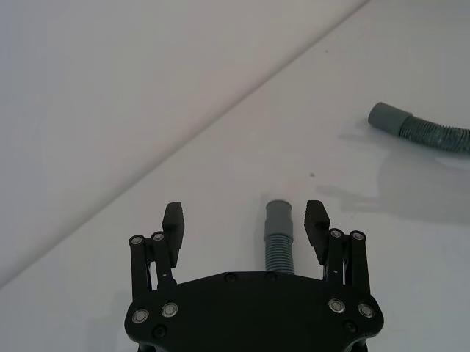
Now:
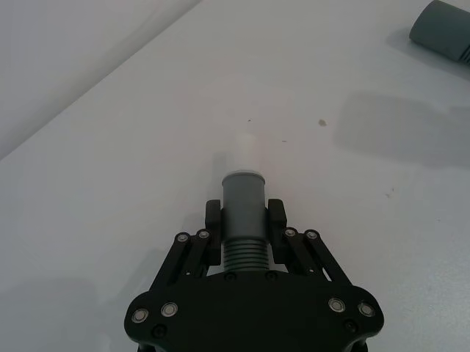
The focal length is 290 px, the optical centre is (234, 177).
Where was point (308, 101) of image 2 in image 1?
[302, 163]
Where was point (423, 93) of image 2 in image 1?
[377, 156]
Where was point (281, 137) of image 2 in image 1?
[284, 183]
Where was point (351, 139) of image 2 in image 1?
[327, 184]
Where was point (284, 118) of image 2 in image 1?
[287, 172]
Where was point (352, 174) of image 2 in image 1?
[326, 203]
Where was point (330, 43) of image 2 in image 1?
[318, 128]
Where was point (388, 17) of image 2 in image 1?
[358, 111]
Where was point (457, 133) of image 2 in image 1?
[398, 179]
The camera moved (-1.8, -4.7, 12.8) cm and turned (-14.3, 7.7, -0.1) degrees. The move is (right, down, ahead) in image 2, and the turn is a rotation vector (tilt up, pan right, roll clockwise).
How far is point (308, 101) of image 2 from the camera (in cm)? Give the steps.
Match in image 1: (302, 163)
Lens distortion: small
Corrected for the turn = (302, 163) rotated by (14.3, -7.7, 0.1) degrees = (264, 89)
Disparity in x = 264 - 308 = -44 px
Pixels from centre = 264 - 234 = 30 px
Depth = (focal length * move right - pixels from centre * move ahead) / disparity = (290 * (-1.8) - 30 * 12.8) / (-44) = (-522 - 384) / (-44) = -906 / (-44) = 20.6 cm
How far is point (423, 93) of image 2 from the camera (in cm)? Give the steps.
Match in image 1: (377, 156)
Lens distortion: small
Corrected for the turn = (377, 156) rotated by (14.3, -7.7, 0.1) degrees = (337, 84)
Disparity in x = 337 - 423 = -86 px
Pixels from centre = 337 - 234 = 103 px
Depth = (focal length * move right - pixels from centre * move ahead) / disparity = (290 * (-1.8) - 103 * 12.8) / (-86) = (-522 - 1318.4) / (-86) = -1840.4 / (-86) = 21.4 cm
